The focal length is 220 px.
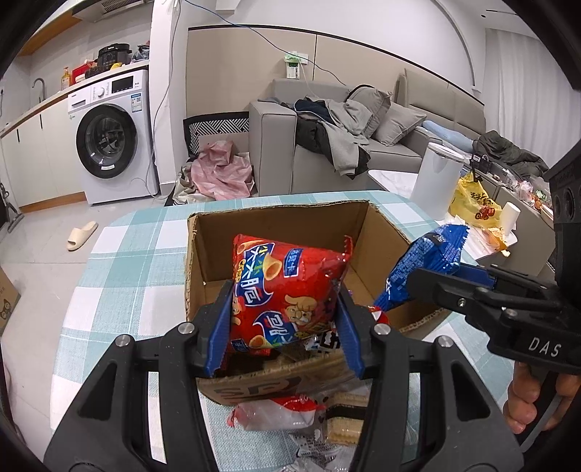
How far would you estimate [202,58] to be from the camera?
1.572m

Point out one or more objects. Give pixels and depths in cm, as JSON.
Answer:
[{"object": "washing machine", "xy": [109, 138], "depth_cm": 124.5}, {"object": "open cardboard box", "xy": [381, 232], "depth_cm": 26.7}, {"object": "red-and-white packet", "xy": [276, 414], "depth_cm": 13.0}, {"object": "teal-and-white checked cloth", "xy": [120, 276], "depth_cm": 29.8}, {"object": "puffy red snack bag", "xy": [287, 294], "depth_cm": 9.5}, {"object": "grey sofa", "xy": [393, 158], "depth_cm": 157.5}]

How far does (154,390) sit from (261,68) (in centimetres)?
236.3

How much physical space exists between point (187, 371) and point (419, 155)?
7.175 ft

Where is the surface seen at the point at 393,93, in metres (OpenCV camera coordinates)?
(1.331, -1.639, 2.125)

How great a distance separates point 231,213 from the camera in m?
0.250

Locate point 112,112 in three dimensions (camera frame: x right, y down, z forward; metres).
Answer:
(-1.199, -0.808, 1.053)

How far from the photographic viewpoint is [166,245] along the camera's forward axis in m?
0.372

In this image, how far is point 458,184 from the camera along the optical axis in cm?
79.2

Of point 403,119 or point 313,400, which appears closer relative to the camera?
point 313,400

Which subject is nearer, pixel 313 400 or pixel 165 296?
pixel 313 400

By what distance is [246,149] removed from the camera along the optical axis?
2.089m

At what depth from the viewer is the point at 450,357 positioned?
0.051 metres

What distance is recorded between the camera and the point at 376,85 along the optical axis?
203.9 cm

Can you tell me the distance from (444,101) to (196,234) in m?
3.435

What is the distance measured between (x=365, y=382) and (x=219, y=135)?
7.207 feet

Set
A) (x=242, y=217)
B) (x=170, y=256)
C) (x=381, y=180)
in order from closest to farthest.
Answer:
(x=242, y=217) < (x=170, y=256) < (x=381, y=180)

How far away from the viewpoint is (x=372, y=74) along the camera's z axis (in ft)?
6.403
